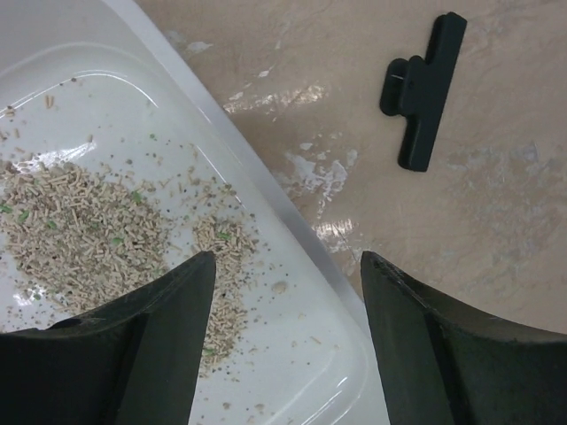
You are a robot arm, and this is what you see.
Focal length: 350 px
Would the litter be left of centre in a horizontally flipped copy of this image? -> no
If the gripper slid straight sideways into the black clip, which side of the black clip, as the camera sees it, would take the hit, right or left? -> left
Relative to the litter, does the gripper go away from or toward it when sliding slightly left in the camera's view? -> toward
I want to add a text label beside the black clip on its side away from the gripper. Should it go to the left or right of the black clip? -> right
